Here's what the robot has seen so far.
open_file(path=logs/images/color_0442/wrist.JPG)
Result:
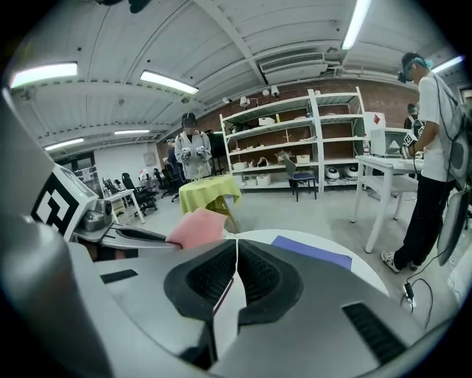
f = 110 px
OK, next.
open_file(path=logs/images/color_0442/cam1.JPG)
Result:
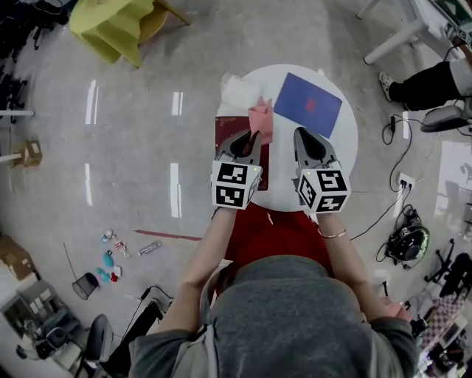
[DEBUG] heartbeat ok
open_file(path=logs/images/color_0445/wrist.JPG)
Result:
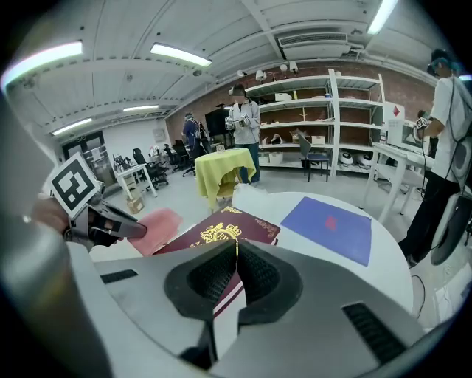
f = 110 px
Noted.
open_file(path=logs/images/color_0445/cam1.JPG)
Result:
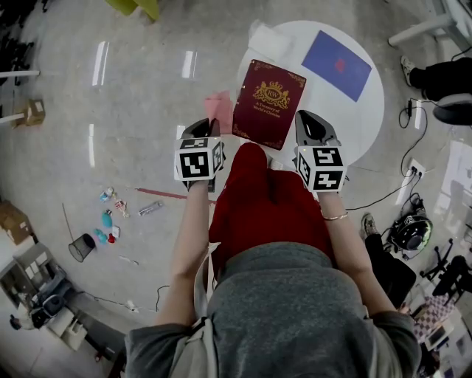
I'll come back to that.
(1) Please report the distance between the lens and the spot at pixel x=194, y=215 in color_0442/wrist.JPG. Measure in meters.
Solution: 0.16 m.
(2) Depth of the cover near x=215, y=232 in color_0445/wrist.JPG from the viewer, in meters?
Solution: 0.21 m.
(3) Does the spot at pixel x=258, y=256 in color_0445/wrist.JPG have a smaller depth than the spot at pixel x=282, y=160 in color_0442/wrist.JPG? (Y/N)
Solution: Y.
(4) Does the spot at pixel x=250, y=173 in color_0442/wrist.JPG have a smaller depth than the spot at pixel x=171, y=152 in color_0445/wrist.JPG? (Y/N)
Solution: Y.
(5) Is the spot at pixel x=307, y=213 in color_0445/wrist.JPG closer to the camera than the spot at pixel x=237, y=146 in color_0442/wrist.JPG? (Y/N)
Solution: Y.
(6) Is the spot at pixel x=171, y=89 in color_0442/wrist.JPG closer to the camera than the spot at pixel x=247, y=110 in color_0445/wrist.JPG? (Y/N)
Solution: N.
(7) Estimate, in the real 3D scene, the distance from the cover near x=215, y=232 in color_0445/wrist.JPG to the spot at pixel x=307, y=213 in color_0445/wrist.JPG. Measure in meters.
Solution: 0.24 m.
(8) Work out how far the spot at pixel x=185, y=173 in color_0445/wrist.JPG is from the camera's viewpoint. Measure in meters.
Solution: 3.20 m.
